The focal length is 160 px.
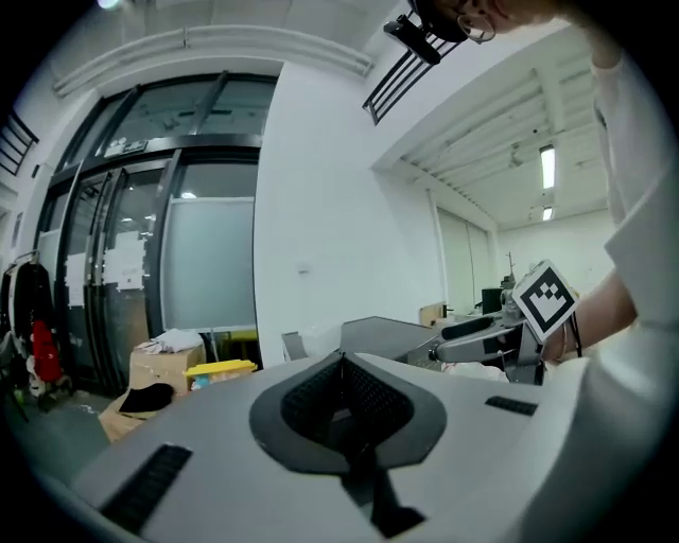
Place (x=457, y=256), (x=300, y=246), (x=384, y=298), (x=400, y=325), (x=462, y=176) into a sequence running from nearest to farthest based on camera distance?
(x=400, y=325), (x=300, y=246), (x=384, y=298), (x=462, y=176), (x=457, y=256)

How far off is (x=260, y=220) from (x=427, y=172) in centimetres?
238.8

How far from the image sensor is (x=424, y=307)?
5.984 feet

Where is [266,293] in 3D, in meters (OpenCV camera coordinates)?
(-0.529, 0.146, 1.100)

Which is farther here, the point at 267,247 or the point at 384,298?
the point at 384,298

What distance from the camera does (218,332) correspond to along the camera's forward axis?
1168 millimetres

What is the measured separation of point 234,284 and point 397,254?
5.438 feet

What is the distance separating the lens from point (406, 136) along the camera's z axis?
1167mm

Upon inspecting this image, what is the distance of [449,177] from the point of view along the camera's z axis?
6.734 ft

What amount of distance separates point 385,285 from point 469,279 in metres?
2.55

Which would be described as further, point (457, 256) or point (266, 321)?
point (457, 256)

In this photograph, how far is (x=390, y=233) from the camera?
66.63 inches

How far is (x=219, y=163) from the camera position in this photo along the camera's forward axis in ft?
4.22

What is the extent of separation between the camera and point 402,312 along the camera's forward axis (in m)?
1.68

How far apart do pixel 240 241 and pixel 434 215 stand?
2.53 meters

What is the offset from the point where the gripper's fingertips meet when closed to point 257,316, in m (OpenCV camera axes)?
(-0.595, 0.257, 0.938)

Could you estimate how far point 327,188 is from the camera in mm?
1388

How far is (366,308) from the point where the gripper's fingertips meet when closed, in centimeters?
141.5

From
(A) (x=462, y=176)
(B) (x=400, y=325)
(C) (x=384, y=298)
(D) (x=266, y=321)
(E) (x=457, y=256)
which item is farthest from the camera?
(E) (x=457, y=256)

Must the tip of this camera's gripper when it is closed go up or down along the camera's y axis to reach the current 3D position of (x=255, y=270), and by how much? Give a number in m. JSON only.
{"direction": "up", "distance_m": 0.069}

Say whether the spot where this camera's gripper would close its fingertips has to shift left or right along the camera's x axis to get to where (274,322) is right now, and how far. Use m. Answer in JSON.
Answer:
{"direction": "left", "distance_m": 0.490}

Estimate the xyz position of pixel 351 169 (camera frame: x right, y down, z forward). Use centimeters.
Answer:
(12.9, -111.4, 153.2)

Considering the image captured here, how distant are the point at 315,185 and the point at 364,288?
1.06 metres

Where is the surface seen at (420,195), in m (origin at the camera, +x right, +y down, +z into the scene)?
(1.178, -1.131, 2.051)

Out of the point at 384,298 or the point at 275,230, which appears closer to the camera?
the point at 275,230

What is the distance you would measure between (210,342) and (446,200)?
12.201ft

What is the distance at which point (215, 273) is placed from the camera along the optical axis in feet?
3.96
